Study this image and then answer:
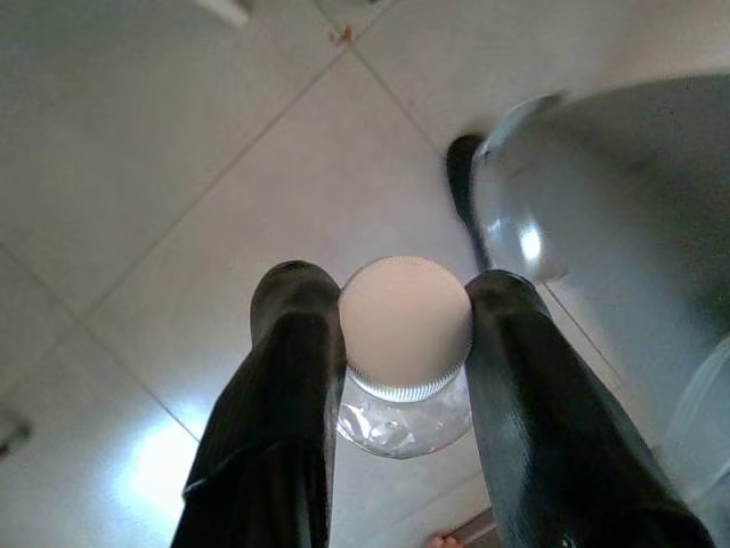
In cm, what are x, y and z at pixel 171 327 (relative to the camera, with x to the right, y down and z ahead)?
(-28.9, 8.1, 68.2)

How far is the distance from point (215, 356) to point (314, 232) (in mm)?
242

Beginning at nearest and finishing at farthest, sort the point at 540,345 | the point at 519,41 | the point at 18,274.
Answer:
the point at 540,345, the point at 519,41, the point at 18,274

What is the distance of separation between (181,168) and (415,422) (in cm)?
60.3

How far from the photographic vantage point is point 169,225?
0.642 metres

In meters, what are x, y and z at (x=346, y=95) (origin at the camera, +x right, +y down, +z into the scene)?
(-0.029, -0.219, 0.580)

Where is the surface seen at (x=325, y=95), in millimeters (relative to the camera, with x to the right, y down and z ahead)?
(-55, -220, 582)

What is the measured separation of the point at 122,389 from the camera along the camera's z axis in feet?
2.398

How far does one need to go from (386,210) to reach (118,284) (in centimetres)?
40.2

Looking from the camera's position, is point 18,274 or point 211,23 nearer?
point 211,23

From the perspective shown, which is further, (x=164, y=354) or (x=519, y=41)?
(x=164, y=354)

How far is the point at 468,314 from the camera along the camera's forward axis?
8.8 centimetres

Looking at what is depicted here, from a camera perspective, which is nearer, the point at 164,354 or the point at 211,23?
the point at 211,23

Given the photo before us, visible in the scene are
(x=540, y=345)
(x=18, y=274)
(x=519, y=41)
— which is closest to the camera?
(x=540, y=345)

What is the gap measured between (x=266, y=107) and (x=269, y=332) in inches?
22.55

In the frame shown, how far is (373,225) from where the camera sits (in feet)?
2.050

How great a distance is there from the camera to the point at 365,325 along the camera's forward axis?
0.087m

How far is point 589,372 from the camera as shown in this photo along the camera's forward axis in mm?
67

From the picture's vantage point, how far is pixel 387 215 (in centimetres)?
62.0

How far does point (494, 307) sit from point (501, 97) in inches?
21.54

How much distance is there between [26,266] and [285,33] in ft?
1.665

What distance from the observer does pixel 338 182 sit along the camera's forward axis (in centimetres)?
61.1

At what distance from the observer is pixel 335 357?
0.076 m
